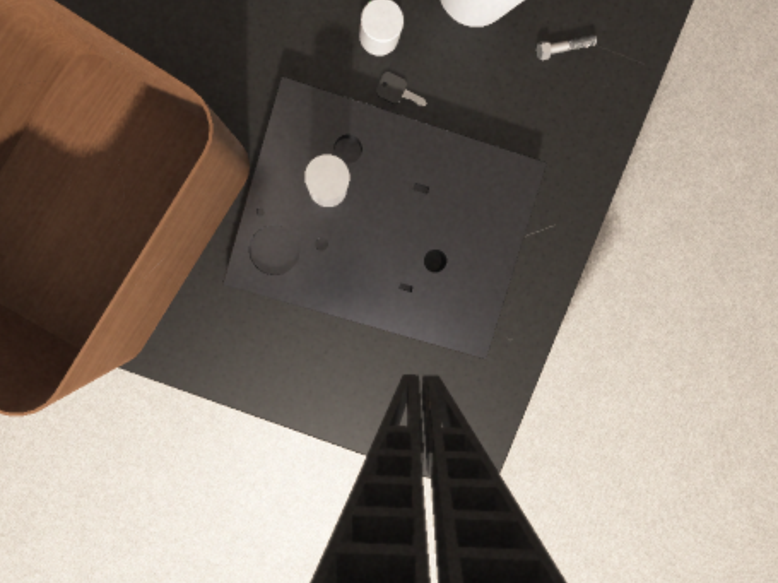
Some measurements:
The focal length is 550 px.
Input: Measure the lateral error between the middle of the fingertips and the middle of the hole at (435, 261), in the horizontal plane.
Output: 62 millimetres.
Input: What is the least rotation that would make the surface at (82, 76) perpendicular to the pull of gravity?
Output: 0 deg.
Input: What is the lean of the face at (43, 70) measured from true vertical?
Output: 0 deg.
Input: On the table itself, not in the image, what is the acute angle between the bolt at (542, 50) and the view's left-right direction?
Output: 13 deg.
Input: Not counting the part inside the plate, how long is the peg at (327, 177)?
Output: 64 millimetres.
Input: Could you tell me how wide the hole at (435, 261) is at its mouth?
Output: 18 millimetres.
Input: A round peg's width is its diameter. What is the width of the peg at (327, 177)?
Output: 29 millimetres.
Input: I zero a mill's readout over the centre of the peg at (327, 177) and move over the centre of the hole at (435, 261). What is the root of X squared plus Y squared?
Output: 99 millimetres.
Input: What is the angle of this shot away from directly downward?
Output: 7 deg.
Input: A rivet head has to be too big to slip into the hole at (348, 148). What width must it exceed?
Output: 22 millimetres.
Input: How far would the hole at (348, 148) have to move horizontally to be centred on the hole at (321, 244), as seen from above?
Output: 74 millimetres.
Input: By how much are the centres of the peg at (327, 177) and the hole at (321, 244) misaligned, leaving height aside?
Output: 43 millimetres.
